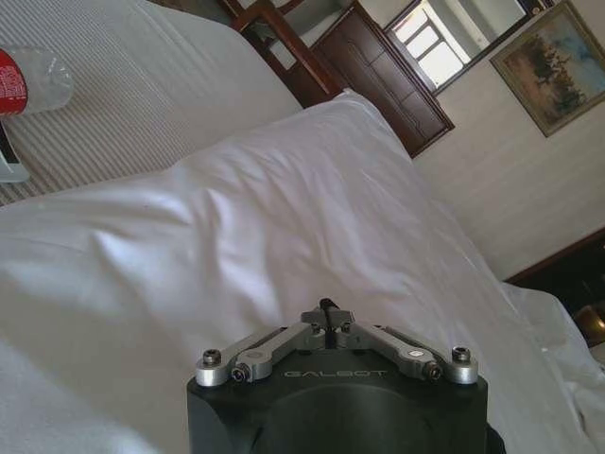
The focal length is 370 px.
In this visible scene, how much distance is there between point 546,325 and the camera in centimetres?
135.0

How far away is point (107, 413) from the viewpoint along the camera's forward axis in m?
0.15

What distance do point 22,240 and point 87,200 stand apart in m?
0.07

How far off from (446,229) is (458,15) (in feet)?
8.43

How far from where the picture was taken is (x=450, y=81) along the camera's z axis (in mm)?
3007

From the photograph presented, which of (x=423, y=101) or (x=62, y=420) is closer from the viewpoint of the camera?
(x=62, y=420)

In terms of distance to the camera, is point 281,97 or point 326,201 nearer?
point 326,201

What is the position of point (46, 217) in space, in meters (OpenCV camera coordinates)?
(-0.138, -0.009, 0.197)

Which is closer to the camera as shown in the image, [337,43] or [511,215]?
[337,43]

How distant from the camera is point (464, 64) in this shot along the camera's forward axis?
2955 mm

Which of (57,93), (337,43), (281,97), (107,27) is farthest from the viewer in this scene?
(337,43)

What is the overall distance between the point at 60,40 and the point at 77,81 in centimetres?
8.8

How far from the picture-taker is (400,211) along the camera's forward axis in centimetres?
71.7

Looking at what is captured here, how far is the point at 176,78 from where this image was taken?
742 millimetres

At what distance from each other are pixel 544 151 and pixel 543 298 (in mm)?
2104

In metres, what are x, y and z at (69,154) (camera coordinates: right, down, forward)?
(-0.270, -0.090, 0.423)

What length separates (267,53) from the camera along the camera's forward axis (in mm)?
3145

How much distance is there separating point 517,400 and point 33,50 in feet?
2.65

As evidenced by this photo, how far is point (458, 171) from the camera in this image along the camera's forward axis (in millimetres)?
3295

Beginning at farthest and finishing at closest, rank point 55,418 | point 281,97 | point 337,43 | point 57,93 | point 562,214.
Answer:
point 562,214 → point 337,43 → point 281,97 → point 57,93 → point 55,418

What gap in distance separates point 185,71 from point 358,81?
7.361ft

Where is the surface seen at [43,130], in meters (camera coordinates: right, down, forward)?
(-0.293, -0.114, 0.413)

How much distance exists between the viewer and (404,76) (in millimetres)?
2710
